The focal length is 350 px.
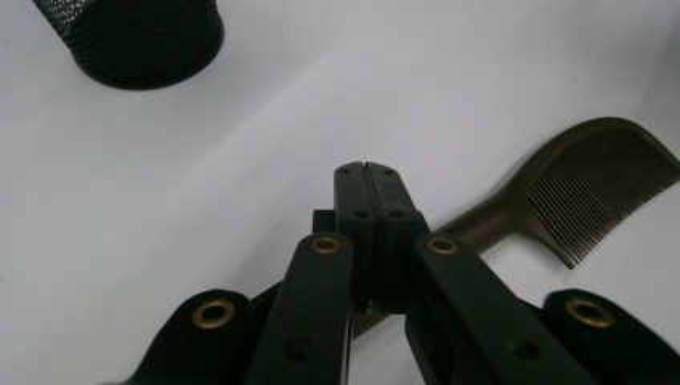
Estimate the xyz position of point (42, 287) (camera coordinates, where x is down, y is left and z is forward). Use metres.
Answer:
(0.038, 0.120, 0.139)

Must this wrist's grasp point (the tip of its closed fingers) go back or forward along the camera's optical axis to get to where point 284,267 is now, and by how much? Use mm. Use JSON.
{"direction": "forward", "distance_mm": 40}

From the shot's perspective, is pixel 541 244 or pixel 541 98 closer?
pixel 541 244

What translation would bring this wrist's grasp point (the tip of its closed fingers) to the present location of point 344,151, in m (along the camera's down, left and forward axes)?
(-0.023, 0.008, 0.069)

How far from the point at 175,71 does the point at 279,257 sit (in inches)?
4.58

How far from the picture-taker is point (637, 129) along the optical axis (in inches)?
7.80

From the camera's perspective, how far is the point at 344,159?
7.02 inches

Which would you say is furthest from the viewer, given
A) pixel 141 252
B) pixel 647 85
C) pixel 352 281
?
pixel 647 85

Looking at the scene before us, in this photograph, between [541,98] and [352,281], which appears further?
[541,98]

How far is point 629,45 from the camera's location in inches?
9.41

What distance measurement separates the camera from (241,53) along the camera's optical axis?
0.672 feet

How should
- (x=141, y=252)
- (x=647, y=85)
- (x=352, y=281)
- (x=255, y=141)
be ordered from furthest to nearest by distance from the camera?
(x=647, y=85)
(x=255, y=141)
(x=141, y=252)
(x=352, y=281)

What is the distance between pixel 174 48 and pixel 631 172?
24.8cm

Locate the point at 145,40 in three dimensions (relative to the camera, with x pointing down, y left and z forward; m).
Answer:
(-0.073, 0.093, 0.165)

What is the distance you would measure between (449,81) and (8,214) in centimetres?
23.2

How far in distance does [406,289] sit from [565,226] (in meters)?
0.120

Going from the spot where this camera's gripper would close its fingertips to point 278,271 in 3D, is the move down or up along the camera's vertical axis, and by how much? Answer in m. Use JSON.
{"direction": "down", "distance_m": 0.032}

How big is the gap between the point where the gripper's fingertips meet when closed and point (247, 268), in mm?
70

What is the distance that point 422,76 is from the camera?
0.209 metres

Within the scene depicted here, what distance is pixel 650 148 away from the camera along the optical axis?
193 mm

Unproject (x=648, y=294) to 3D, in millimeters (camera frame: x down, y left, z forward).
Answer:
(47, -143, 160)

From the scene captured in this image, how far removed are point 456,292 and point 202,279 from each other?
117 millimetres

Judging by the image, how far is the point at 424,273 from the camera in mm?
70

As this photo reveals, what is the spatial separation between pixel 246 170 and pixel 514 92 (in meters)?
0.164

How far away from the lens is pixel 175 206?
0.160 meters

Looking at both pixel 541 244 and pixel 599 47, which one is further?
pixel 599 47

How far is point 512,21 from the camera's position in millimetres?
240
